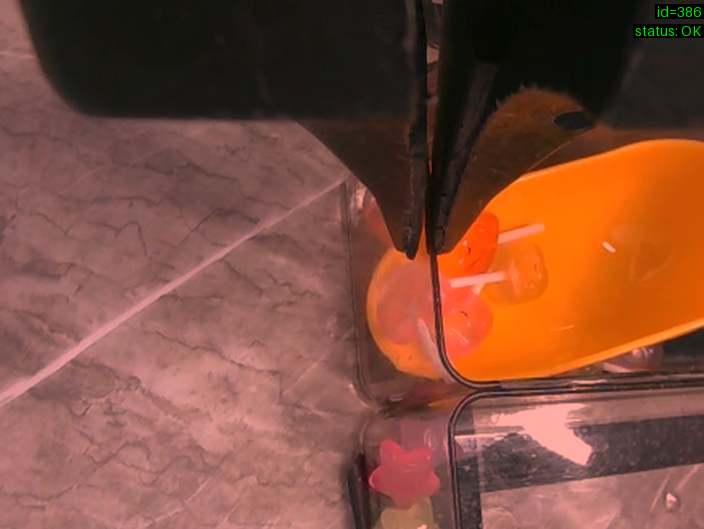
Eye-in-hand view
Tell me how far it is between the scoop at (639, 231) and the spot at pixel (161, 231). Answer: In the real scene, the scoop at (639, 231) and the spot at pixel (161, 231) are separated by 14.3 centimetres, point to point.
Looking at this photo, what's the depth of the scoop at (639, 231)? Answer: The z-distance from the camera to the scoop at (639, 231) is 19.4 centimetres.
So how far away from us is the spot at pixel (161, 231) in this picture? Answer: The depth of the spot at pixel (161, 231) is 18.3 centimetres.
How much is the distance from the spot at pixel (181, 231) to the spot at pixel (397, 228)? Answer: The spot at pixel (181, 231) and the spot at pixel (397, 228) are 8.2 centimetres apart.
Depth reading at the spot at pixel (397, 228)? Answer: The spot at pixel (397, 228) is at a depth of 12.6 centimetres.
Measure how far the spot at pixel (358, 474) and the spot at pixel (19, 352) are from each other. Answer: The spot at pixel (358, 474) and the spot at pixel (19, 352) sit about 9.4 centimetres from each other.
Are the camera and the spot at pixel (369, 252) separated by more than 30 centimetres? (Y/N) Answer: N
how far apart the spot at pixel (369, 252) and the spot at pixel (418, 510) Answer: The distance separating the spot at pixel (369, 252) and the spot at pixel (418, 510) is roughly 7.4 centimetres.
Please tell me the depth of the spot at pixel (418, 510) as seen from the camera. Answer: Measured from the camera, the spot at pixel (418, 510) is 15.8 centimetres away.
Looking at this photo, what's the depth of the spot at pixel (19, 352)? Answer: The camera sees the spot at pixel (19, 352) at a depth of 16.4 centimetres.
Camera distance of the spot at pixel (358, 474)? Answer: Measured from the camera, the spot at pixel (358, 474) is 17.7 centimetres away.
